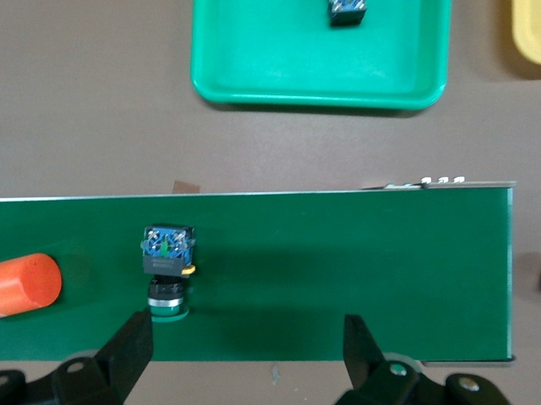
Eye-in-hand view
Question: Which has the larger depth value, point 368,199 or point 187,380?
Answer: Point 187,380 is further.

Question: I'd like the distance from the camera to point 217,320.
Answer: 28 cm or so.

Question: Please compute the straight-line distance between point 187,380 and point 217,320.
Answer: About 13 cm, straight-line.

Question: camera to point 494,348 distance pls
Answer: About 28 cm.

Question: Estimate, in the real 3D scene, the distance from point 251,26 to point 368,199.
Answer: About 22 cm apart.

Question: Tell me how far into the scene point 182,67 sits, measured from the camera.
Answer: Its depth is about 35 cm.

